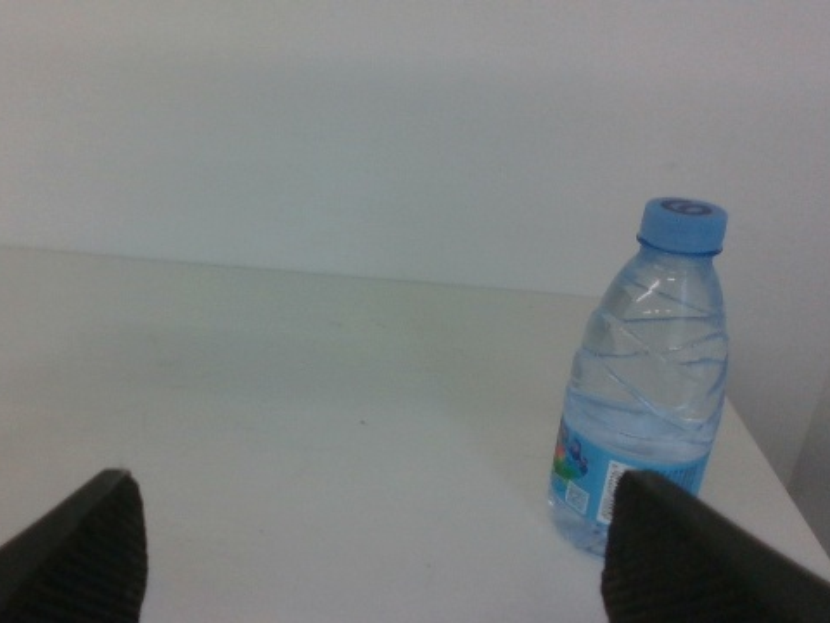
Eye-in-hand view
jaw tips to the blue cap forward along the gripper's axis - 19 cm
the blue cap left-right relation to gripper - right
